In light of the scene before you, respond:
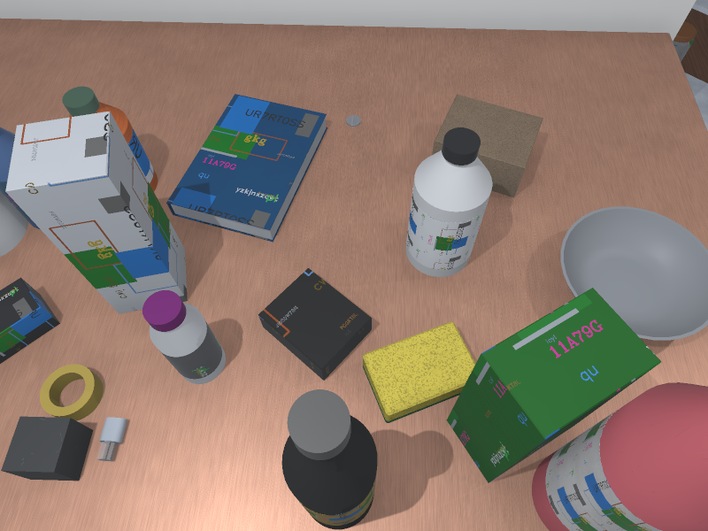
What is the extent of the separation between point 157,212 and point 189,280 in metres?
0.092

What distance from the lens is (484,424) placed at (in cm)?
39.0

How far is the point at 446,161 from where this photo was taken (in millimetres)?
441

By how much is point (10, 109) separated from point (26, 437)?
472mm

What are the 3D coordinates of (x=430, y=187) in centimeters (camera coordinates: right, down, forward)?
(6.6, -6.8, 45.6)

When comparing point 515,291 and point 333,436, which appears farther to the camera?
point 515,291

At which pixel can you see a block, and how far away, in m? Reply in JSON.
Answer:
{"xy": [48, 449], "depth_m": 0.428}

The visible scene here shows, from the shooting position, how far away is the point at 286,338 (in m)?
0.488

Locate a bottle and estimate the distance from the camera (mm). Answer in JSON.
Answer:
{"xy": [183, 337], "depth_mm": 422}

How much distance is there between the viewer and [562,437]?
46.8cm

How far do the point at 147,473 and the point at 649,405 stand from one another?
39.5 centimetres

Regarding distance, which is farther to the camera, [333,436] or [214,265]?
[214,265]

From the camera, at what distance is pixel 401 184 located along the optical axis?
2.027ft

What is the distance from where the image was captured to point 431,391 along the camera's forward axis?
461mm

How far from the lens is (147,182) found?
0.474 meters

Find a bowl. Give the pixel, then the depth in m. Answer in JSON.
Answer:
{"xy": [640, 270], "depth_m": 0.549}

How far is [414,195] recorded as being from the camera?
0.480 m

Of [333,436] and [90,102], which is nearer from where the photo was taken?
[333,436]

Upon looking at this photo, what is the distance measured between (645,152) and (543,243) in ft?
0.643

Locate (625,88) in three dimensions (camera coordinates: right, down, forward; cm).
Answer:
(35.8, -23.3, 69.4)
